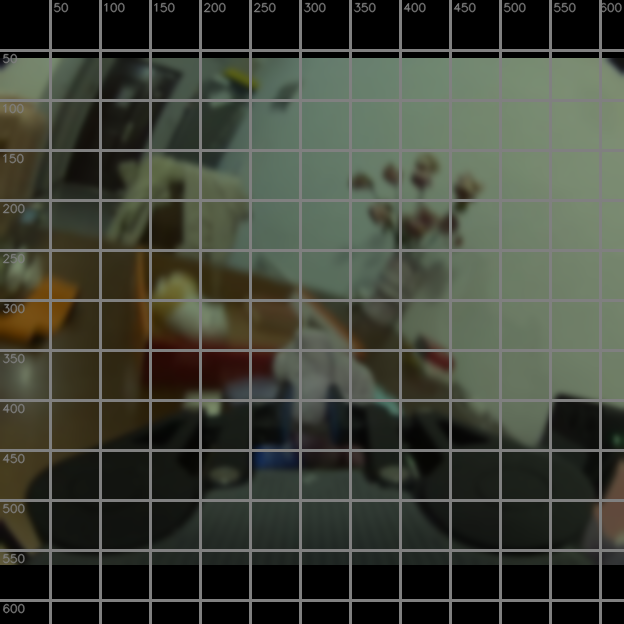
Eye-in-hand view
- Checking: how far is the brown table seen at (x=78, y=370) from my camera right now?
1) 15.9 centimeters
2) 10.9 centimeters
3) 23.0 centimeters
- 3
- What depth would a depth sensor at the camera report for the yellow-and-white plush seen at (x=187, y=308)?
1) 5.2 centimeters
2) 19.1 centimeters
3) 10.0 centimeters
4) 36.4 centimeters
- 4
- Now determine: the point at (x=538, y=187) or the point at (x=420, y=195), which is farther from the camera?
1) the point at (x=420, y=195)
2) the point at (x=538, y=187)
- 1
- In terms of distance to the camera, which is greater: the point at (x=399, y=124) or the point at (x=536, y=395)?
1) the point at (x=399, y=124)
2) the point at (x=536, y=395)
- 1
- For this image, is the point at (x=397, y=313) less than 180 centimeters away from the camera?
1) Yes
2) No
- 1
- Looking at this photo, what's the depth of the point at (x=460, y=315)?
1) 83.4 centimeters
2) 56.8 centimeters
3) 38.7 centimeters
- 1
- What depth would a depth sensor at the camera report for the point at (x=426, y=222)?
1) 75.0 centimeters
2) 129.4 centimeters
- 1
